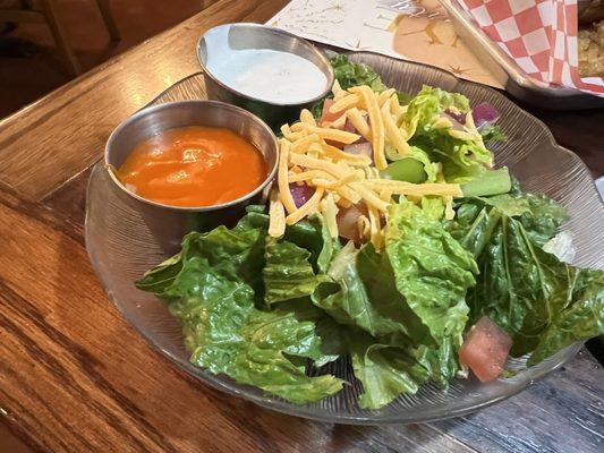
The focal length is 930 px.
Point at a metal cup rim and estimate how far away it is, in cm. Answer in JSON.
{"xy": [176, 104], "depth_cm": 35.5}
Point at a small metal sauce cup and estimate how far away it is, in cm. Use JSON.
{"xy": [186, 117], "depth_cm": 35.8}
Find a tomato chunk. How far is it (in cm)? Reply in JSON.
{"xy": [485, 349], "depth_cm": 31.0}
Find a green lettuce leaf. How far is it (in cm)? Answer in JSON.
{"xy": [236, 315], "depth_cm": 31.3}
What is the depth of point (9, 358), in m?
0.314
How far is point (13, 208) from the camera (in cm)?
36.2
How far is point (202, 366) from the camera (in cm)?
29.2
